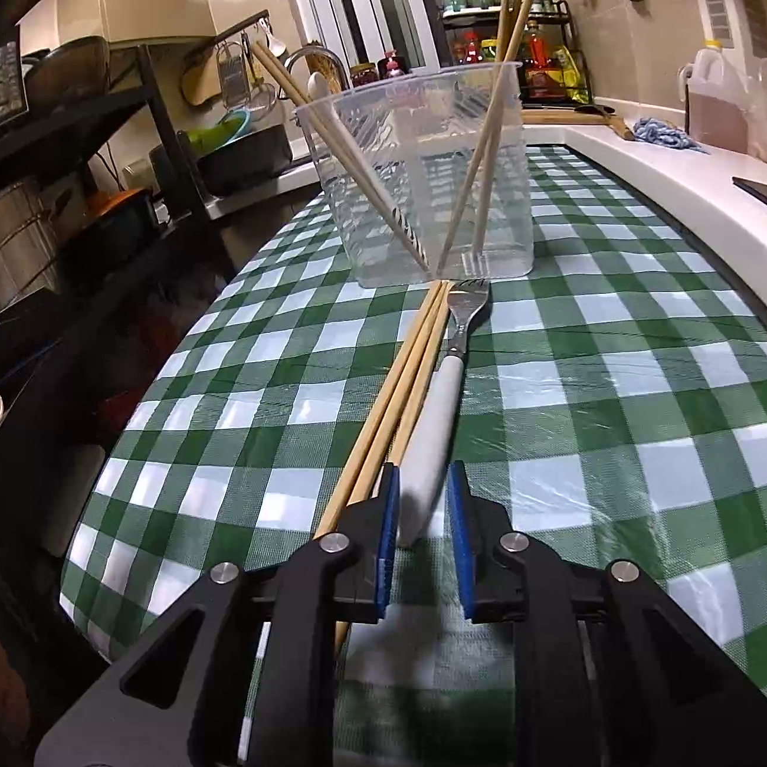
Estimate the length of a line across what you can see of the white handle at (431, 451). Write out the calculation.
Real size ~ 1.7 cm
Opposite edges: (407, 446), (447, 455)
Size in pixels = sqrt((447 - 407)**2 + (455 - 446)**2) = 41 px
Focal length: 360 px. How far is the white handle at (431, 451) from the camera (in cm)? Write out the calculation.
Distance = focal length * real size / size in pixels = 360 * 1.7 / 41 = 14.9 cm
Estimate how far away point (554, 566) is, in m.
0.07
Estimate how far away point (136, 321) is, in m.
0.59
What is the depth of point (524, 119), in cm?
56.8
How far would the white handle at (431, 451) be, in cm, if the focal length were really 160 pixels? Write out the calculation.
Distance = focal length * real size / size in pixels = 160 * 1.7 / 41 = 6.6 cm
